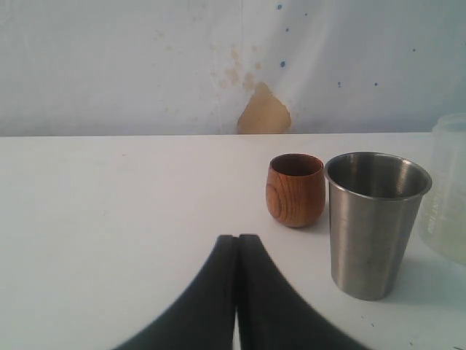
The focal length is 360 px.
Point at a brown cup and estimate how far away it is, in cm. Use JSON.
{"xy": [295, 189], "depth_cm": 40.6}
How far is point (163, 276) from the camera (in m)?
0.38
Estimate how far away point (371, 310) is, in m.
0.33
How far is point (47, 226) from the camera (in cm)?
46.5
